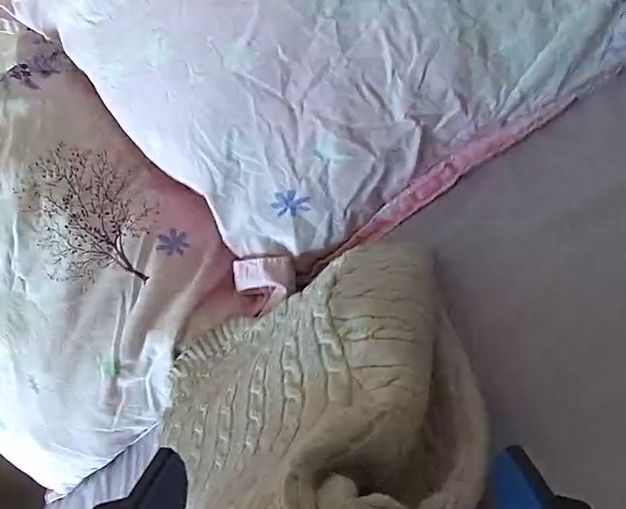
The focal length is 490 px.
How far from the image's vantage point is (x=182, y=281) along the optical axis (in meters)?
0.390

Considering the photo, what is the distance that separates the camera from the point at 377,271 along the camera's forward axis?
0.251 m

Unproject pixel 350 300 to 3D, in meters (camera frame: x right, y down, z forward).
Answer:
(0.019, 0.023, 0.241)

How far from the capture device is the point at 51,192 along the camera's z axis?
362 mm

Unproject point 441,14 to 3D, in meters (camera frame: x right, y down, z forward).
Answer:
(0.064, -0.129, 0.229)

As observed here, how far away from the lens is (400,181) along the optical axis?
309 millimetres

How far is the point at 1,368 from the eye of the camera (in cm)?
44.1

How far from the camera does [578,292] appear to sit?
0.204m

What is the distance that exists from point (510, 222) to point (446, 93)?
0.270ft

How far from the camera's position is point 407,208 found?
0.329 metres

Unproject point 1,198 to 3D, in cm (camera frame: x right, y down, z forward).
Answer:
(-27.3, -6.0, 36.4)

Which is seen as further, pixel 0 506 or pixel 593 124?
pixel 0 506

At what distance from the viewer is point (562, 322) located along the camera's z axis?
0.202 m

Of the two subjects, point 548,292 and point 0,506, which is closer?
point 548,292

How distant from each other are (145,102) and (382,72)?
15.6cm

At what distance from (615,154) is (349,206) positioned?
17.2 cm

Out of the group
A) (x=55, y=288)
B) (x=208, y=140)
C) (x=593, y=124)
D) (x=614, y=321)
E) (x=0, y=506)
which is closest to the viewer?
(x=614, y=321)

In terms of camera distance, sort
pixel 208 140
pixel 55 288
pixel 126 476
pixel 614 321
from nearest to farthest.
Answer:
pixel 614 321, pixel 208 140, pixel 55 288, pixel 126 476

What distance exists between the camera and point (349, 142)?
28.4 centimetres

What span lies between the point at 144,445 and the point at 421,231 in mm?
365

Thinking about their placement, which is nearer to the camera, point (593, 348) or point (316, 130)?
point (593, 348)

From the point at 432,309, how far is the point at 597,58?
0.613 ft

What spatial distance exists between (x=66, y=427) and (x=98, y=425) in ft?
0.150
